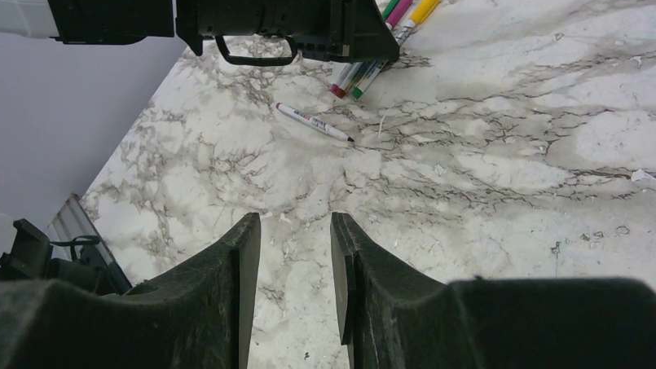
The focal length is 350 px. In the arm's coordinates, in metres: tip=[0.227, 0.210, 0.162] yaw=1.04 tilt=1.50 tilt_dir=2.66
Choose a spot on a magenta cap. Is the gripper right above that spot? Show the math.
Magenta cap: at (400, 10)
Going straight down, the gripper lands at: (415, 300)
Gap right in the image ≈ 0.046 m (measured in the arm's xy plane; from this camera angle, the point appears left of the landing spot)
Gap up in the image ≈ 0.305 m
Image right, in the arm's axes = (cos(yaw), sin(yaw)) = (cos(1.04), sin(1.04)) = (0.506, 0.862)
Image up, in the arm's axes = (-sin(yaw), cos(yaw)) = (-0.862, 0.506)
Move = gap right × image right + gap up × image up = 0.046 × (0.506, 0.862) + 0.305 × (-0.862, 0.506) = (-0.240, 0.194) m
New position = tip + move = (0.227, 0.210) + (-0.240, 0.194) = (-0.013, 0.404) m
Distance to move = √((-0.240)² + 0.194²) = 0.309 m
Lined up (within 0.02 m)? 0.309 ≥ 0.02, so no
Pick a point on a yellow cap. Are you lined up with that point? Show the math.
Yellow cap: at (429, 2)
Going straight down, the gripper lands at: (415, 300)
Gap right in the image ≈ 0.075 m
Gap up in the image ≈ 0.292 m
Image right, in the arm's axes = (cos(yaw), sin(yaw)) = (cos(1.04), sin(1.04)) = (0.506, 0.862)
Image up, in the arm's axes = (-sin(yaw), cos(yaw)) = (-0.862, 0.506)
Move = gap right × image right + gap up × image up = 0.075 × (0.506, 0.862) + 0.292 × (-0.862, 0.506) = (-0.214, 0.212) m
New position = tip + move = (0.227, 0.210) + (-0.214, 0.212) = (0.013, 0.422) m
Distance to move = √((-0.214)² + 0.212²) = 0.301 m
Lined up (within 0.02 m)? 0.301 ≥ 0.02, so no
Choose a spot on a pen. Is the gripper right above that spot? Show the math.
Pen: at (294, 114)
Going straight down, the gripper lands at: (415, 300)
Gap right in the image ≈ -0.098 m
Gap up in the image ≈ 0.223 m
Image right, in the arm's axes = (cos(yaw), sin(yaw)) = (cos(1.04), sin(1.04)) = (0.506, 0.862)
Image up, in the arm's axes = (-sin(yaw), cos(yaw)) = (-0.862, 0.506)
Move = gap right × image right + gap up × image up = -0.098 × (0.506, 0.862) + 0.223 × (-0.862, 0.506) = (-0.242, 0.028) m
New position = tip + move = (0.227, 0.210) + (-0.242, 0.028) = (-0.015, 0.238) m
Distance to move = √((-0.242)² + 0.028²) = 0.244 m
Lined up (within 0.02 m)? 0.244 ≥ 0.02, so no
